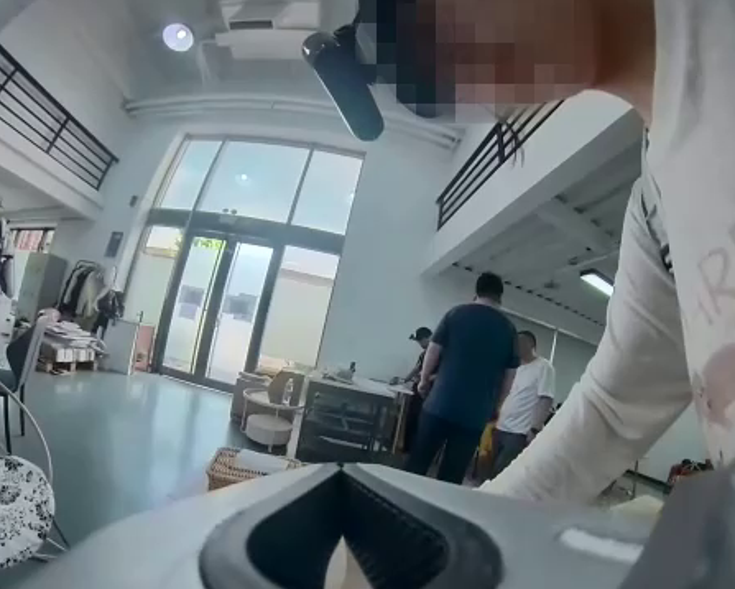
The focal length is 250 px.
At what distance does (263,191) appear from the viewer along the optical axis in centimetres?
377.7

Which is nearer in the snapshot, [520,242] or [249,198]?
[520,242]

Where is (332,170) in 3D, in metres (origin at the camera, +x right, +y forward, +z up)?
(-0.528, 3.982, 2.067)

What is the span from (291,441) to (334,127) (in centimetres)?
450.3

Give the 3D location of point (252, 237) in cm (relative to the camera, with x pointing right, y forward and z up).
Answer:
(-172.5, 356.6, 91.3)

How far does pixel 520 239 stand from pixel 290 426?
3.021 m

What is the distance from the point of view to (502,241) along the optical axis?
2661 millimetres

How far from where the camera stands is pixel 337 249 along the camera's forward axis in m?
3.678

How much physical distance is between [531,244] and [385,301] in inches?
75.25

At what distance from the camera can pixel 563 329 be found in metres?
3.770

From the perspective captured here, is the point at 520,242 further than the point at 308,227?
No

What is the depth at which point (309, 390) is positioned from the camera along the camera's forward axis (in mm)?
1723

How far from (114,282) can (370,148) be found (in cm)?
447.2

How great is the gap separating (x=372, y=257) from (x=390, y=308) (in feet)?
2.502

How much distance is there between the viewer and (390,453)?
2.363 metres

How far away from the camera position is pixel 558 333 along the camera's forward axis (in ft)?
12.539

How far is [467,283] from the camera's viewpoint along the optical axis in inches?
143.77

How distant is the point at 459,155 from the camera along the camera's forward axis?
3664 millimetres

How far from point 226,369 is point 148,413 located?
4.970ft

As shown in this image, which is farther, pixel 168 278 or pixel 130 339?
pixel 168 278

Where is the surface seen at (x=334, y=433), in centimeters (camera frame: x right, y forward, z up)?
(-29.5, 210.9, -132.4)
